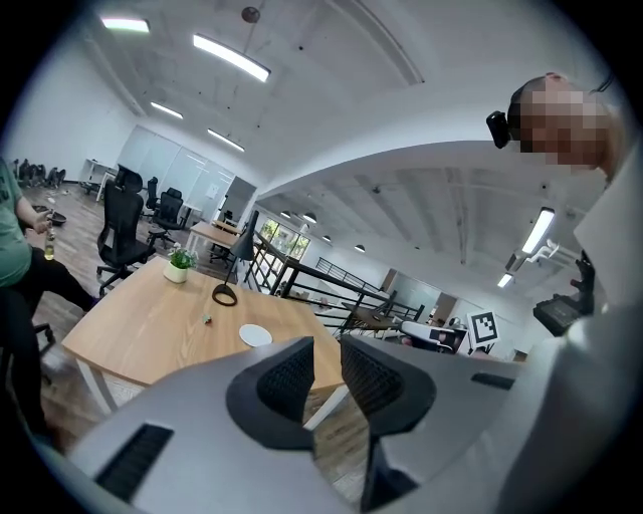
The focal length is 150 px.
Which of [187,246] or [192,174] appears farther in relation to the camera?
[192,174]

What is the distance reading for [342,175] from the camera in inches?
64.69

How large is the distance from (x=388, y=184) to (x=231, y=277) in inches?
156.74

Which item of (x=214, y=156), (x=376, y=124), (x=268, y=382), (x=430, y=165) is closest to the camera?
(x=268, y=382)

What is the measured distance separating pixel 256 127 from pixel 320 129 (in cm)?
228.2

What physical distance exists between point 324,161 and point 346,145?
1.198 ft

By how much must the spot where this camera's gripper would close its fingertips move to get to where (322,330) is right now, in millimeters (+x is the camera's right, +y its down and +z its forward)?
(-22, 440, 888)

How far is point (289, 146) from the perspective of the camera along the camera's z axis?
374.7 centimetres

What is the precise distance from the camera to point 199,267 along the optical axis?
7.665 feet

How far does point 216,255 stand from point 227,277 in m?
2.948

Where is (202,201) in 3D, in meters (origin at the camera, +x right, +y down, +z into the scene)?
(-4.050, -1.959, 4.094)

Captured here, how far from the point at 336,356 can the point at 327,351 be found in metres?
0.058

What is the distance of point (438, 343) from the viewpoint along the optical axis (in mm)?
218

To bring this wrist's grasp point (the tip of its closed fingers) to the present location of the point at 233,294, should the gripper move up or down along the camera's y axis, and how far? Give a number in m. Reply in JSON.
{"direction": "down", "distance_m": 0.158}

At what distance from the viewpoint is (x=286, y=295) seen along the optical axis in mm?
1750

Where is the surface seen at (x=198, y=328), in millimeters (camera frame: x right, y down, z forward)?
(-485, 267, 459)

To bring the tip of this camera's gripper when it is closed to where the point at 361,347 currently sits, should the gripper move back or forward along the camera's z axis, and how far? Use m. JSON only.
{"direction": "back", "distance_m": 0.026}

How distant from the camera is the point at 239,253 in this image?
2.300 ft

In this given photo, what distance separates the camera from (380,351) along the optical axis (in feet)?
0.253

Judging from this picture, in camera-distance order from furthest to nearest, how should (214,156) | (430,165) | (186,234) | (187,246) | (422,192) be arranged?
(214,156) > (186,234) > (422,192) > (187,246) > (430,165)

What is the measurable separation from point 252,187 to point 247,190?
215 mm

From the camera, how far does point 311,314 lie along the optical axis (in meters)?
1.188

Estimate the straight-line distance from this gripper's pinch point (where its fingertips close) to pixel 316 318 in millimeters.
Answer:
1125

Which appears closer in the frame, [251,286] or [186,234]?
[251,286]

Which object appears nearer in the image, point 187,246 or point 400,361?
point 400,361

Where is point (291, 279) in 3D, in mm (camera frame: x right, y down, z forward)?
(-369, 229, 1718)

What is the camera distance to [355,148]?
1.377 meters
